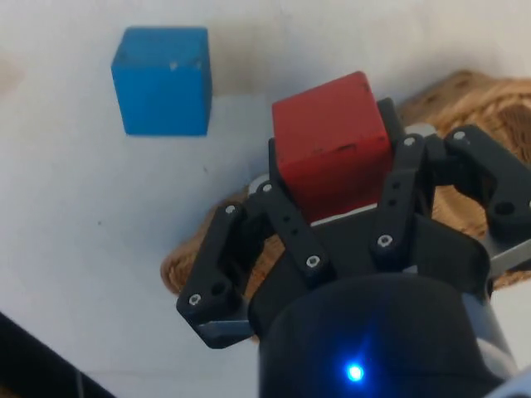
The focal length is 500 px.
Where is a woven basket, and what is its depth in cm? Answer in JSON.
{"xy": [470, 97], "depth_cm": 28.1}
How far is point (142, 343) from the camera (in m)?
0.585
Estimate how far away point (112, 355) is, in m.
0.604
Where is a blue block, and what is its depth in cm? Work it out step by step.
Location: (161, 64)
Edge pixels: (161, 28), (161, 135)
Apparent span = 135 - 28 = 107 px
True span: about 6.4 cm
Distance from the camera = focal length * true span / apparent span = 500 * 6.4 / 107 = 29.9 cm
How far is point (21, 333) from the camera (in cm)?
56.9
